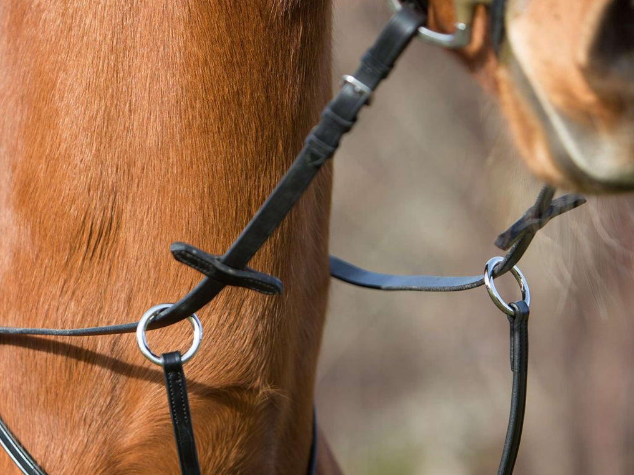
the silver metal ring at <145, 327> z distance from camera: 32.4 inches
camera-to-black leather strap at <32, 464> distance: 34.2 inches
the leather keeper loop at <225, 271> depth (from camera): 31.0 inches
the silver metal ring at <145, 327> ↔ the black leather strap at <32, 464> distance: 5.0 inches
point <152, 61> depth (from camera): 31.9 inches
depth at point <216, 129>: 32.0 inches
point <232, 89> depth (from camera): 31.9 inches
sensor-to-point <35, 313> distance: 34.4 inches
